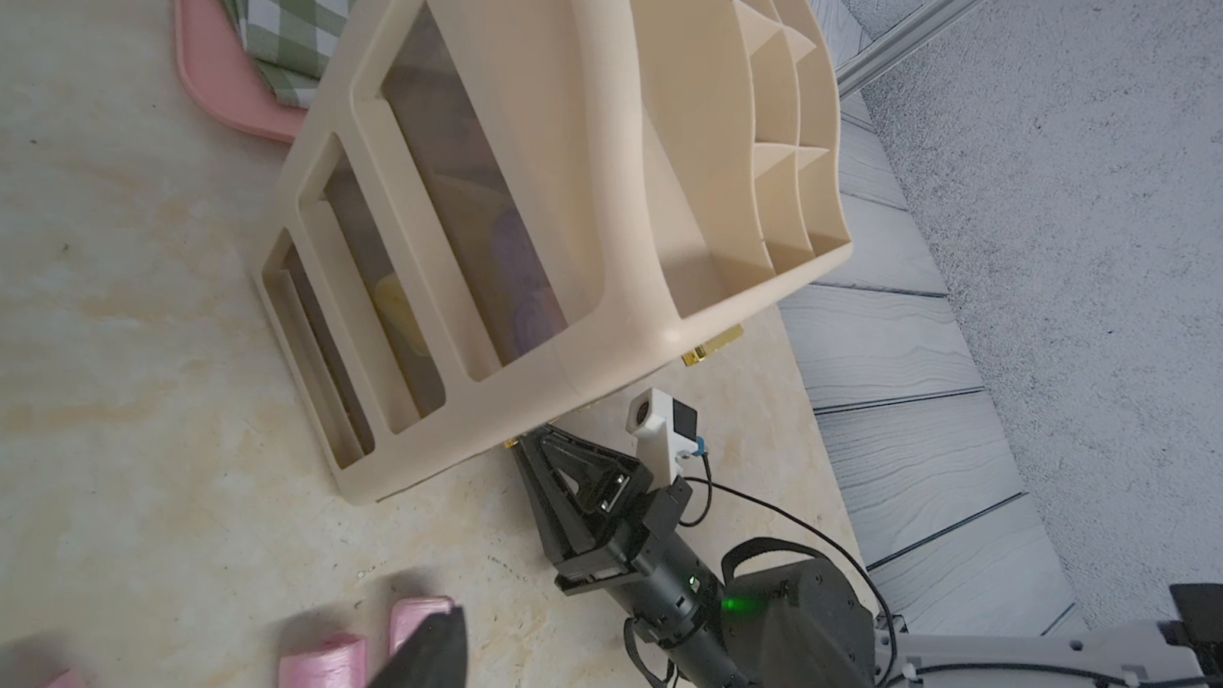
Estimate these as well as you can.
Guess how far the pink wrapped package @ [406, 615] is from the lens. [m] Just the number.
0.283
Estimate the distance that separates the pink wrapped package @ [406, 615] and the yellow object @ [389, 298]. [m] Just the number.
0.166
